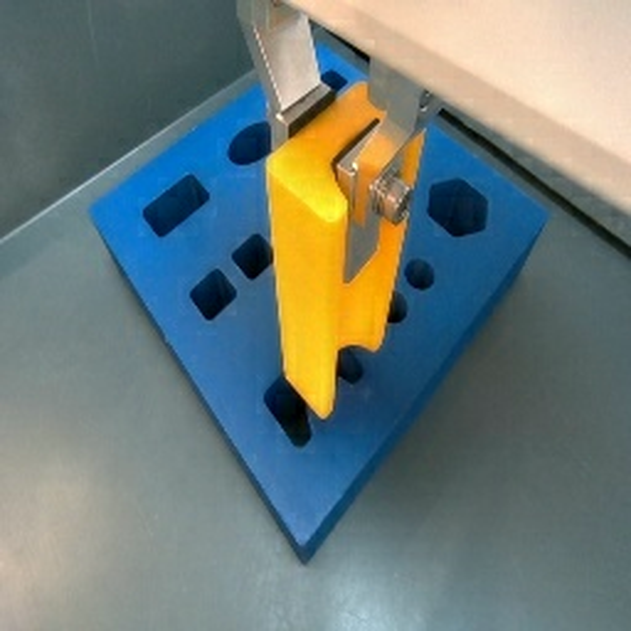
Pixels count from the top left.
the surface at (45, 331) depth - 0.289 m
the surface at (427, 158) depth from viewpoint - 0.283 m
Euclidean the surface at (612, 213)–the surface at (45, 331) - 0.449 m
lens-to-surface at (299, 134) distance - 0.122 m
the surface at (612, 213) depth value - 0.306 m
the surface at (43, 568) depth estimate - 0.221 m
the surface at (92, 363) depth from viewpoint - 0.276 m
